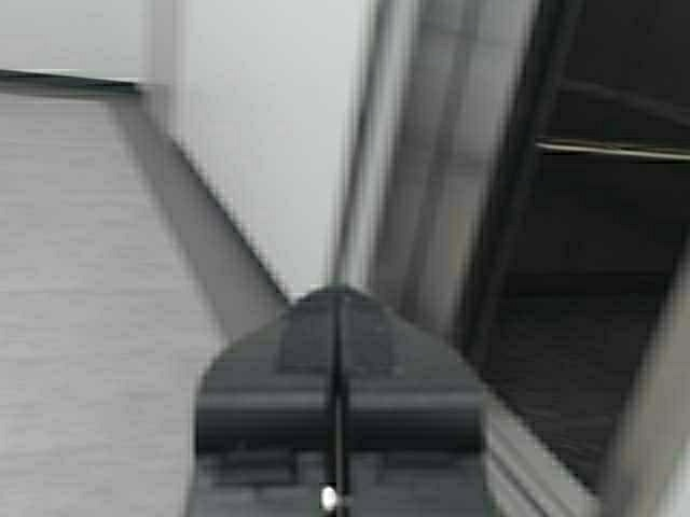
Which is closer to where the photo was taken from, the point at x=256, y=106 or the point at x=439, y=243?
The point at x=439, y=243
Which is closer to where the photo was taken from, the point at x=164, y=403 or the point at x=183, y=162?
The point at x=164, y=403
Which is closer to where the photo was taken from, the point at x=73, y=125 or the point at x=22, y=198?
The point at x=22, y=198
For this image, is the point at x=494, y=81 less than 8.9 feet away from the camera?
Yes
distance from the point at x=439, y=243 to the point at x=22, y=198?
4.8 feet
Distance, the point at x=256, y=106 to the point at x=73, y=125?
4.6 feet
